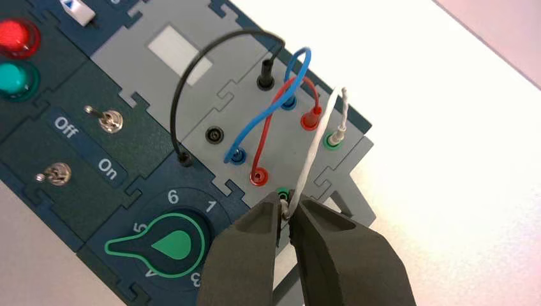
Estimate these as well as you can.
Depth reading at the spot at pixel [87, 96]?
[1] 20.6 centimetres [2] 4.5 centimetres [3] 44.0 centimetres [4] 9.6 centimetres
1
Which is the more faraway one, the spot at pixel [427, 123] or the green knob seen at [167, 245]?
[1] the green knob seen at [167, 245] [2] the spot at pixel [427, 123]
2
Estimate depth: the spot at pixel [274, 129].
[1] 20.7 centimetres [2] 43.9 centimetres
1
Depth-wise, the spot at pixel [474, 171] or the spot at pixel [180, 169]: which comes first?
[1] the spot at pixel [180, 169] [2] the spot at pixel [474, 171]
1
Could you check if the spot at pixel [14, 222] is closer to the camera than 10 centimetres?
[1] Yes [2] No
2
What is the distance between the camera and the spot at pixel [251, 255]?
[1] 15.5 centimetres [2] 3.5 centimetres [3] 7.4 centimetres [4] 32.7 centimetres
3
Estimate, in the real 3D scene, the distance from the green knob seen at [167, 245] to the spot at pixel [180, 169].
[1] 8.5 centimetres [2] 5.5 centimetres
2
